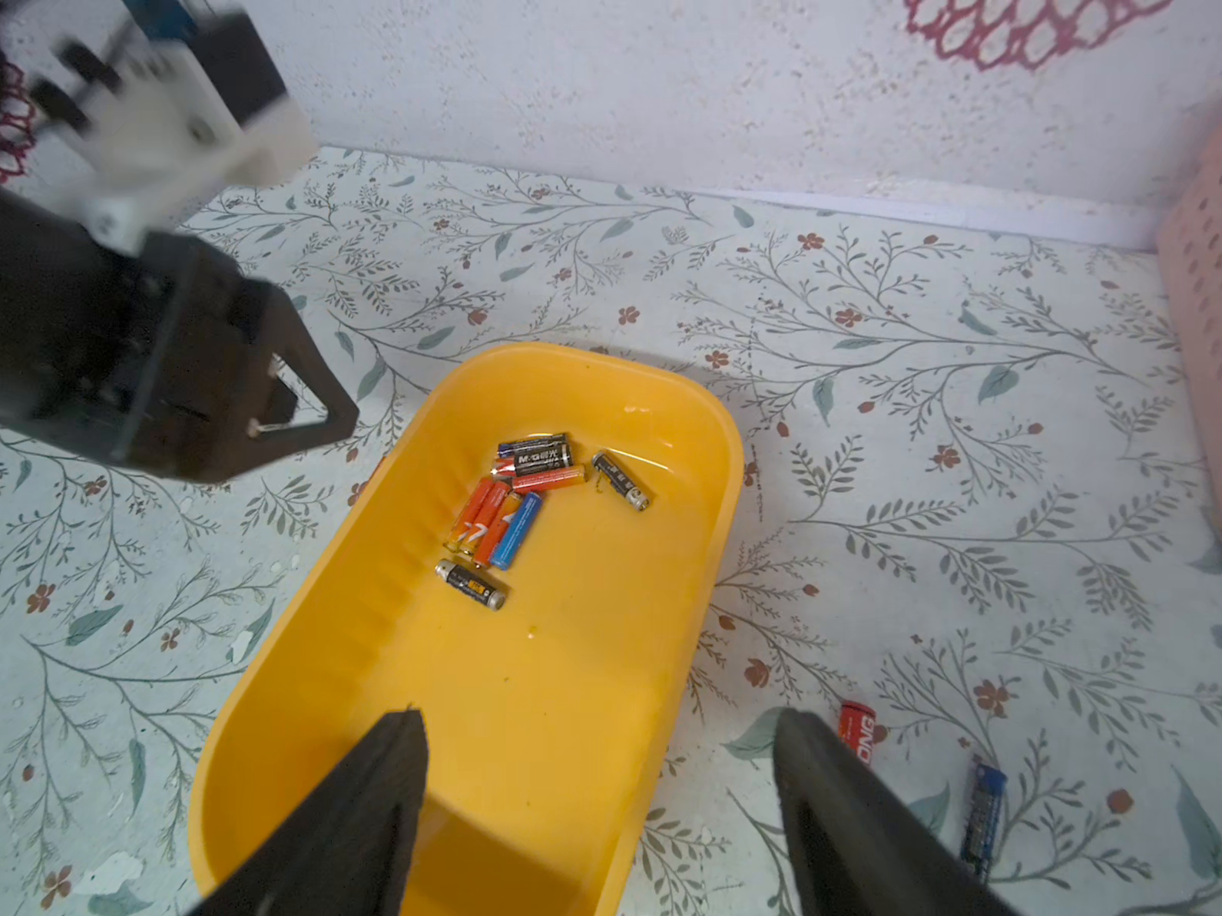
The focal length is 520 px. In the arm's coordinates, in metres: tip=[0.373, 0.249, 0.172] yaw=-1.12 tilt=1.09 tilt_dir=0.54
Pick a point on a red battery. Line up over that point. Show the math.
Red battery: at (856, 722)
Spot straight below the gripper: (650, 792)
Offset right in the image ≈ 0.084 m
Offset up in the image ≈ 0.026 m
Image right, in the arm's axes = (cos(yaw), sin(yaw)) = (cos(-1.12), sin(-1.12)) = (0.436, -0.900)
Image up, in the arm's axes = (-sin(yaw), cos(yaw)) = (0.900, 0.436)
Move = offset right × image right + offset up × image up = 0.084 × (0.436, -0.900) + 0.026 × (0.900, 0.436) = (0.060, -0.064) m
Target = tip + move = (0.373, 0.249) + (0.060, -0.064) = (0.433, 0.185) m
Length of the move = √(0.060² + (-0.064)²) = 0.088 m
Lined up before moving (within 0.02 m)? 0.088 ≥ 0.02, so no
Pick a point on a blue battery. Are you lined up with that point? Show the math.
Blue battery: at (984, 807)
Spot straight below the gripper: (650, 792)
Offset right in the image ≈ 0.124 m
Offset up in the image ≈ -0.002 m
Image right, in the arm's axes = (cos(yaw), sin(yaw)) = (cos(-1.12), sin(-1.12)) = (0.436, -0.900)
Image up, in the arm's axes = (-sin(yaw), cos(yaw)) = (0.900, 0.436)
Move = offset right × image right + offset up × image up = 0.124 × (0.436, -0.900) + (-0.002) × (0.900, 0.436) = (0.052, -0.112) m
Target = tip + move = (0.373, 0.249) + (0.052, -0.112) = (0.425, 0.137) m
Length of the move = √(0.052² + (-0.112)²) = 0.123 m
Lined up (within 0.02 m)? 0.123 ≥ 0.02, so no
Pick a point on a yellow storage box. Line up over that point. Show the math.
Yellow storage box: at (726, 478)
Spot straight below the gripper: (650, 792)
Offset right in the image ≈ 0.041 m
Offset up in the image ≈ 0.114 m
Image right, in the arm's axes = (cos(yaw), sin(yaw)) = (cos(-1.12), sin(-1.12)) = (0.436, -0.900)
Image up, in the arm's axes = (-sin(yaw), cos(yaw)) = (0.900, 0.436)
Move = offset right × image right + offset up × image up = 0.041 × (0.436, -0.900) + 0.114 × (0.900, 0.436) = (0.120, 0.013) m
Target = tip + move = (0.373, 0.249) + (0.120, 0.013) = (0.493, 0.262) m
Length of the move = √(0.120² + 0.013²) = 0.121 m
Lined up before moving (within 0.02 m)? 0.121 ≥ 0.02, so no
